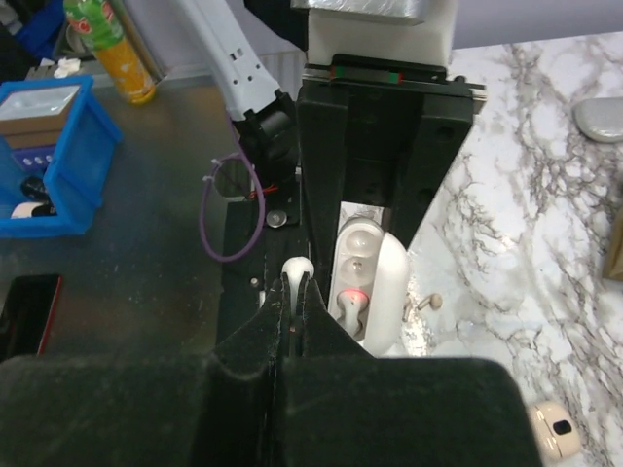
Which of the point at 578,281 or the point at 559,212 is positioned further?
the point at 559,212

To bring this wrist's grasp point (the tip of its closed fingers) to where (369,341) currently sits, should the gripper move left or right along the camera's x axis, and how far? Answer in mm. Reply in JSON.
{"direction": "right", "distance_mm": 32}

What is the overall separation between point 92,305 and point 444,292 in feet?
1.591

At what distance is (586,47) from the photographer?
672 mm

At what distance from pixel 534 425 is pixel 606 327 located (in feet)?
0.523

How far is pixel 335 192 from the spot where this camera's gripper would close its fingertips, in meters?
0.055

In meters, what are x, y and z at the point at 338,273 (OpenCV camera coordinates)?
(0.012, 0.019, 0.189)

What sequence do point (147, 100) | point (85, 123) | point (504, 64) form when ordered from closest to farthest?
point (85, 123) < point (504, 64) < point (147, 100)

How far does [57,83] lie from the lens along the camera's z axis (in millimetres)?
607

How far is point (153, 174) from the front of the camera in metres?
0.637

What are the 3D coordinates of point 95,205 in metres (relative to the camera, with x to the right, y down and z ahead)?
(-0.350, -0.048, 0.608)

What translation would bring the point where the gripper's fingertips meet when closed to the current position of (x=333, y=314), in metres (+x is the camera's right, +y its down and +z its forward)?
(0.016, 0.021, 0.050)

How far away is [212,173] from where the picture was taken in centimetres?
62.0

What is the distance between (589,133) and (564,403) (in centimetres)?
39.9

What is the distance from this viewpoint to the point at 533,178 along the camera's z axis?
0.558m

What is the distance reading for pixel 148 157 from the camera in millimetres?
657

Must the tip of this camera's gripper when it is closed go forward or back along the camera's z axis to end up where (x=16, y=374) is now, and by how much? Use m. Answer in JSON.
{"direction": "back", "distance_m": 0.116}

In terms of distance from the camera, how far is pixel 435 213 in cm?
54.9

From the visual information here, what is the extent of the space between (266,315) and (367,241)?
0.091 meters

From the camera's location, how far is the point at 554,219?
525 mm

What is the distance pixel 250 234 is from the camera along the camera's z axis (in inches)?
22.06

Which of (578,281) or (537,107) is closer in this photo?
(578,281)

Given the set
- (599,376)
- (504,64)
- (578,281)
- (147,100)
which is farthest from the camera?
(147,100)

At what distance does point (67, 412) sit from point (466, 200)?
1.900ft

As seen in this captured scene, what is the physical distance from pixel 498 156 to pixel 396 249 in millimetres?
497

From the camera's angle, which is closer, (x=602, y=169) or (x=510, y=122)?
(x=602, y=169)

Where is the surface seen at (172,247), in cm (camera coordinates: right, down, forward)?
(-21.0, 1.8, 56.7)
